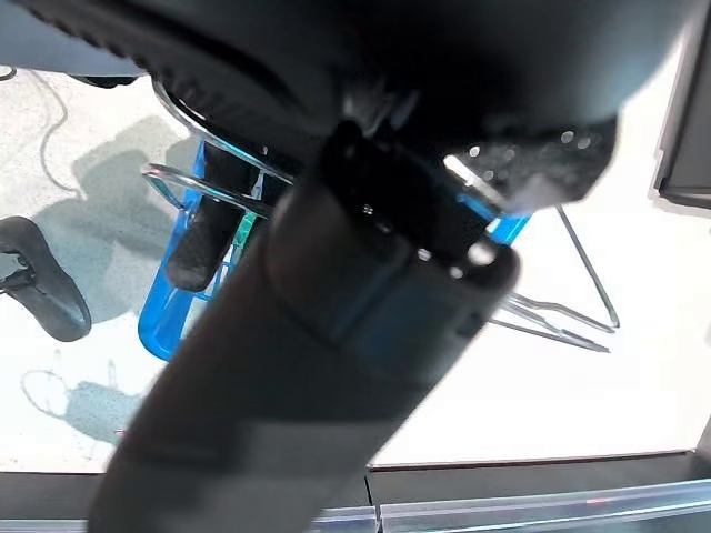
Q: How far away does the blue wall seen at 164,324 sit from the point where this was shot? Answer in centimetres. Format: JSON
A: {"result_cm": 24.6}
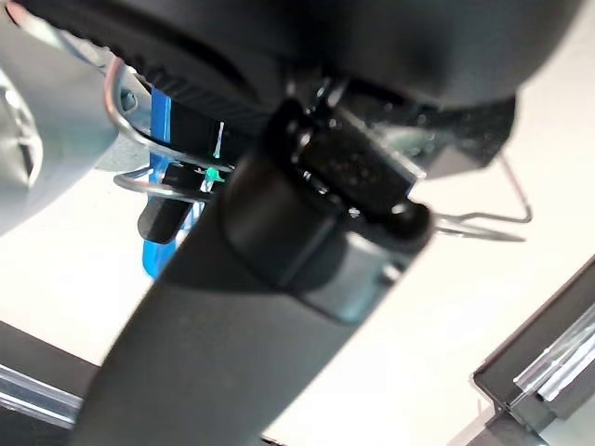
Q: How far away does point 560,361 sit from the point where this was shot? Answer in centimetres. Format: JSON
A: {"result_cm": 86.4}
